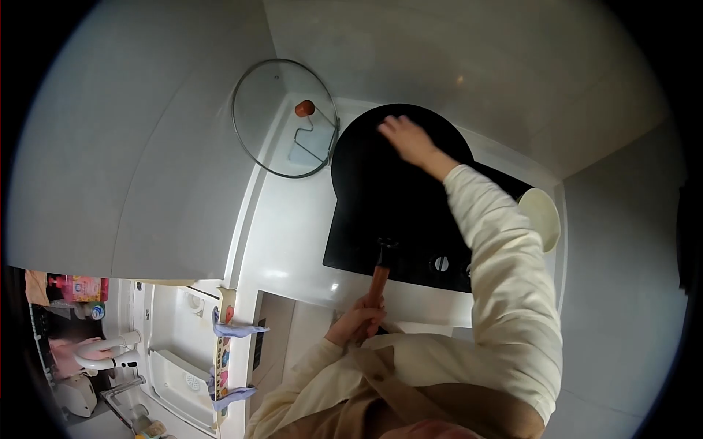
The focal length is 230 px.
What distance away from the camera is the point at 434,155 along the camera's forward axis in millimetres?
379

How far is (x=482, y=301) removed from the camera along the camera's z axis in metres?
0.278

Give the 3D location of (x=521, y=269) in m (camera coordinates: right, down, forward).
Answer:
(0.223, 0.044, 0.231)

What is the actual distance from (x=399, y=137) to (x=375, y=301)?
32.8cm

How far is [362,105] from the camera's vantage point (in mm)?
626

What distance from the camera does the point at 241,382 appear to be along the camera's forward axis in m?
0.497

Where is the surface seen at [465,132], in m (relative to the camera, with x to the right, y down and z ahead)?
(0.352, -0.319, 0.578)

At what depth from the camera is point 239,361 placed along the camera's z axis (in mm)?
510

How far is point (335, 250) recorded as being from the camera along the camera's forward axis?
564 mm

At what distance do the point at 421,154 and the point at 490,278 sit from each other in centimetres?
24.8

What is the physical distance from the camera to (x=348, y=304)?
21.13 inches

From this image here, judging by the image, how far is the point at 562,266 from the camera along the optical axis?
22.53 inches

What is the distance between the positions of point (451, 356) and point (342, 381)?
166 mm

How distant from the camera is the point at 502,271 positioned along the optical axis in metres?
0.261

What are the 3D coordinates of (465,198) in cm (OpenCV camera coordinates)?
(18.9, -6.1, 33.3)
